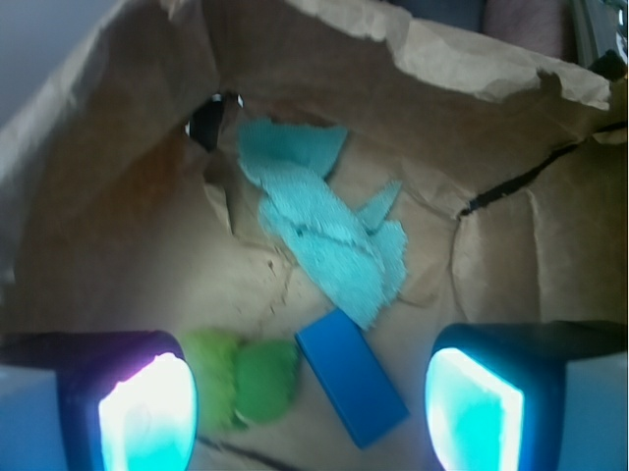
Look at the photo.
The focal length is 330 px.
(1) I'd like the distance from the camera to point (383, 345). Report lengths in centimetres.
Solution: I'd say 18.1cm.
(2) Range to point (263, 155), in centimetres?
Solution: Approximately 18.0cm.
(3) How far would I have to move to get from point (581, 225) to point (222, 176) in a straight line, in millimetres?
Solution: It comes to 175mm.
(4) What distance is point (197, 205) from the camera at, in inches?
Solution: Approximately 8.0in.
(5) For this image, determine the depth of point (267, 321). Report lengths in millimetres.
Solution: About 188mm.
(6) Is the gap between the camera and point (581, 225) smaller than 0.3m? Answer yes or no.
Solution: Yes
